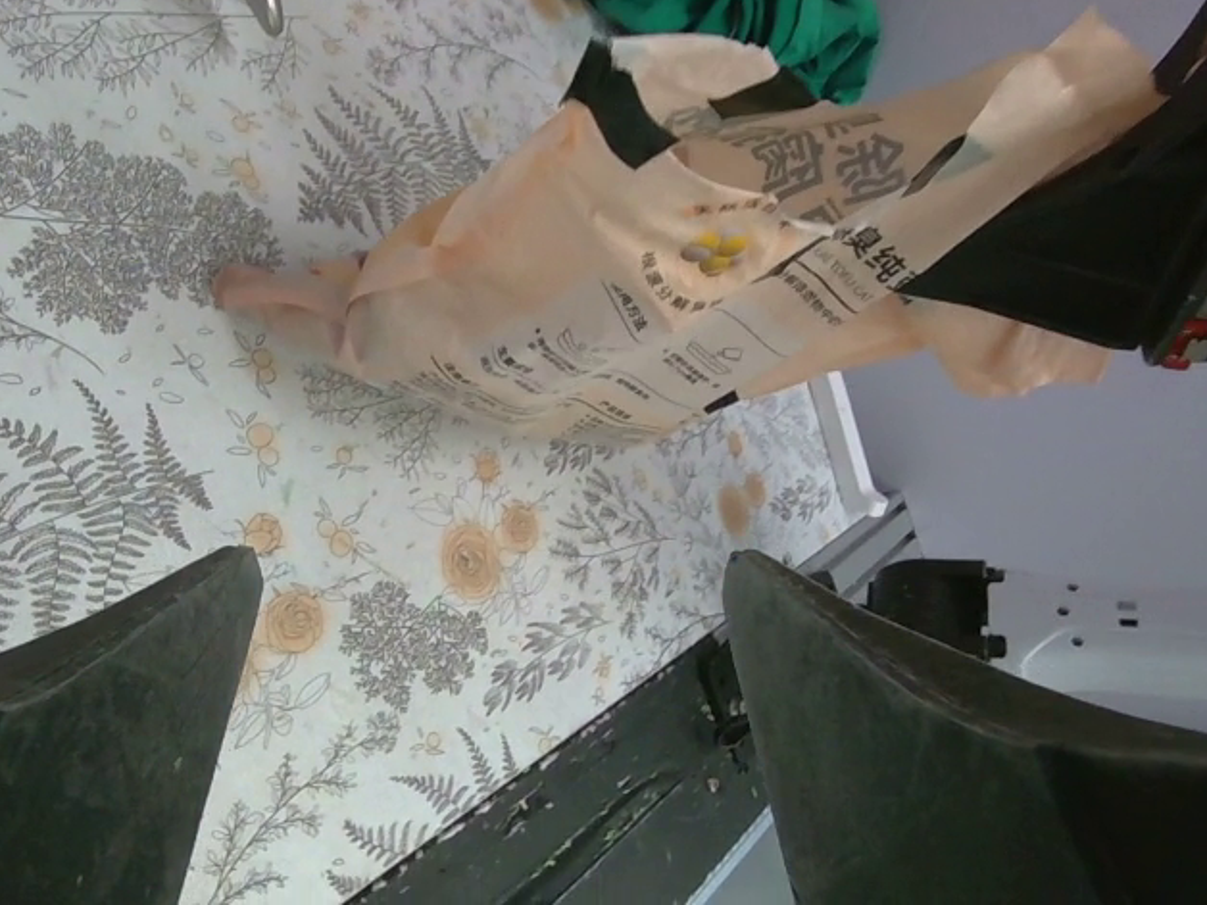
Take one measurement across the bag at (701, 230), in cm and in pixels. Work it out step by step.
Actual size: about 31.5 cm
Endpoints: (215, 292), (1028, 189)
Size in the image = sqrt((1028 - 215)^2 + (292 - 189)^2) = 819 px
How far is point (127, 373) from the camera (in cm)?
33.1
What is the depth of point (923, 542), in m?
0.830
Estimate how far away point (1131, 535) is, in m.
0.709
